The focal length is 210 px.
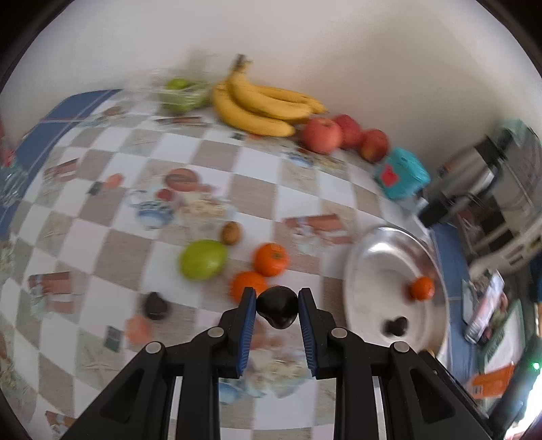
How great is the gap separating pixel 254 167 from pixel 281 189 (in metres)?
0.053

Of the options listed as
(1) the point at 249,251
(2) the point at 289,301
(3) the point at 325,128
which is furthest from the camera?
(3) the point at 325,128

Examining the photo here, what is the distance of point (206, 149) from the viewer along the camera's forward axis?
0.937ft

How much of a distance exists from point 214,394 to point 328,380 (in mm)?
195

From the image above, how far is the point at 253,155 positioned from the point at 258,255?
0.175 meters

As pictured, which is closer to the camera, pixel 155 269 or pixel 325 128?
pixel 155 269

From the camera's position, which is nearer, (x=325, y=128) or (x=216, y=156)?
(x=216, y=156)

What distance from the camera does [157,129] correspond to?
279 millimetres

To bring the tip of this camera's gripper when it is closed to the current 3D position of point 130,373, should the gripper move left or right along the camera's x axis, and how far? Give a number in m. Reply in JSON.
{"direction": "left", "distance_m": 0.047}

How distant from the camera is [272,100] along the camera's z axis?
0.301 metres

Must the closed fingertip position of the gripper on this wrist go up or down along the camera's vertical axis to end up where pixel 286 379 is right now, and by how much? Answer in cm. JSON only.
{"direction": "down", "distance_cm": 10.9}

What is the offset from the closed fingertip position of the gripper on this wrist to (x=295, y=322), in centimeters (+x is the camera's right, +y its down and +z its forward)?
(2.2, 5.6, 7.9)

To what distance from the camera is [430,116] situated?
0.355m

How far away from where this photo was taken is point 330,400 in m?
0.174

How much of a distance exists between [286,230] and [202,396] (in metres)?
0.227

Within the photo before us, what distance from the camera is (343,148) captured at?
0.398 m

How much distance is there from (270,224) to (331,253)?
0.288ft

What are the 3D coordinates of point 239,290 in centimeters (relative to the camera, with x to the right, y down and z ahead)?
(-3.2, 4.8, 18.4)

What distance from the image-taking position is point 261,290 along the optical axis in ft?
0.625

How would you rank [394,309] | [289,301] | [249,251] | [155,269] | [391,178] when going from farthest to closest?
[391,178] > [394,309] > [249,251] > [155,269] > [289,301]

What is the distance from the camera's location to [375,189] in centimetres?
37.0

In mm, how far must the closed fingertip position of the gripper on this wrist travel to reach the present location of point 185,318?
109

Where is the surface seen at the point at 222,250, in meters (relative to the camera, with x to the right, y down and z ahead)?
(-0.050, 0.012, 0.198)

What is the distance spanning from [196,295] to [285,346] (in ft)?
0.343

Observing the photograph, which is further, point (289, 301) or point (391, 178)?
point (391, 178)

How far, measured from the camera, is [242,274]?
0.193 m

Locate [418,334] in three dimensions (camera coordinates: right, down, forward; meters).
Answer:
(0.229, 0.153, 0.245)
